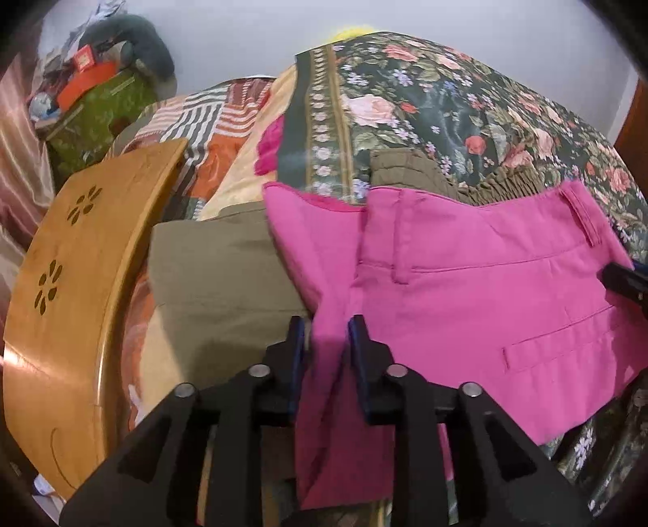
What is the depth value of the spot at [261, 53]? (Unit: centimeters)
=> 78.6 cm.
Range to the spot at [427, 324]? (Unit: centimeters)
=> 11.2 cm.
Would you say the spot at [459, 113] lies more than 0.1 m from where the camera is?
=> Yes.
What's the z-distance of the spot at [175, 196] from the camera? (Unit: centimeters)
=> 28.6 cm.
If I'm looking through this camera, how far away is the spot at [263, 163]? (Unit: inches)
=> 8.5 in.
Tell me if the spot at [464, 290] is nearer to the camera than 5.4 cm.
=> No.
